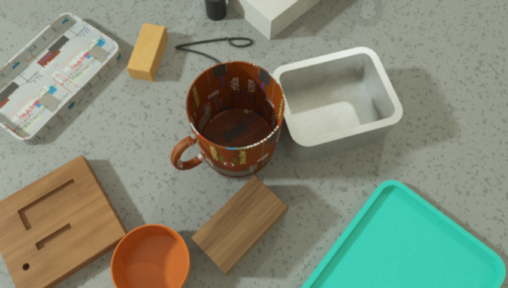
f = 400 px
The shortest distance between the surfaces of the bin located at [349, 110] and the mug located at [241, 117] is 0.5 cm.
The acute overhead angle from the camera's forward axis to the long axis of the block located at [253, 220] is 42 deg.
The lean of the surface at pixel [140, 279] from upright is 90 deg.
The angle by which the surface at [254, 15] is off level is 90 deg.
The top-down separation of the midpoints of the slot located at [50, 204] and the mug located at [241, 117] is 21.8 cm.
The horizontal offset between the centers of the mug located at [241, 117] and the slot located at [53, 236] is 22.4 cm.
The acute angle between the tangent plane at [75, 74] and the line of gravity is 90 deg.
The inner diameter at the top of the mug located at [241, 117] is 9.4 cm.
